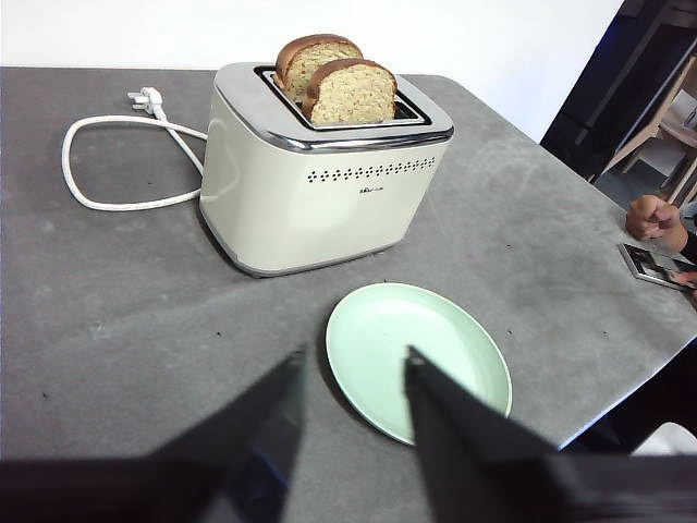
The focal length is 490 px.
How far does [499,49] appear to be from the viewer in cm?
128.6

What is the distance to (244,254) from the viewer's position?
0.513 metres

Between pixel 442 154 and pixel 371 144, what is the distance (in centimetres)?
11.7

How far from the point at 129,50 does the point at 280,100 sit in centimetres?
44.8

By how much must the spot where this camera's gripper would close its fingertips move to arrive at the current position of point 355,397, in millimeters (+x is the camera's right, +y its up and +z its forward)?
(-1, -99, 327)

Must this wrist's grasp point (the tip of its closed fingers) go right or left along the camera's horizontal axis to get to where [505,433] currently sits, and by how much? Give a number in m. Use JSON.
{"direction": "right", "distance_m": 0.026}

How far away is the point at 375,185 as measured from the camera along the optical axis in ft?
1.669

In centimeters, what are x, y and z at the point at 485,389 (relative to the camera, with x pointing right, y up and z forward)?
(13.3, -13.2, 51.2)

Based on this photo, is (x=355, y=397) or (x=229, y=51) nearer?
(x=355, y=397)

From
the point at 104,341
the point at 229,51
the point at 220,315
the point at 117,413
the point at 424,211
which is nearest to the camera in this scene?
the point at 117,413

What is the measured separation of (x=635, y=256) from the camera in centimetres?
82.9

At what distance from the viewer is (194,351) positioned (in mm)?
455

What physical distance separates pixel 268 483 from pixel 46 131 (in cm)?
66.7

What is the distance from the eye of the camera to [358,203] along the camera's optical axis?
0.515 meters

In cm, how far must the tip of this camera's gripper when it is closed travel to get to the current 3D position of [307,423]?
32.9

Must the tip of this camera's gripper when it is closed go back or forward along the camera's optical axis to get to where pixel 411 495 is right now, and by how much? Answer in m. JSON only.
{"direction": "forward", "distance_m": 0.285}

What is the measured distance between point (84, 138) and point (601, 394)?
2.298ft

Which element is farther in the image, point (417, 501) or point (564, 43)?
point (564, 43)

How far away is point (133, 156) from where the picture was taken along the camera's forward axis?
0.631m

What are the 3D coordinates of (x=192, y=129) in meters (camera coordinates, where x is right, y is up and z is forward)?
(-0.237, 0.192, 0.715)

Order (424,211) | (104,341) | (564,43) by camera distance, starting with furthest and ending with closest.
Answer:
1. (564,43)
2. (424,211)
3. (104,341)

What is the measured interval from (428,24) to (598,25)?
714 mm

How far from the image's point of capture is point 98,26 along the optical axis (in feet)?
2.369

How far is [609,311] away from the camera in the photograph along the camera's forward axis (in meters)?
0.703

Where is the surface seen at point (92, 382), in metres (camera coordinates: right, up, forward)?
(-0.216, -0.099, 0.406)

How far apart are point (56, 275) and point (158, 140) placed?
270mm

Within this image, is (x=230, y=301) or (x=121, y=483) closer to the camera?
(x=121, y=483)
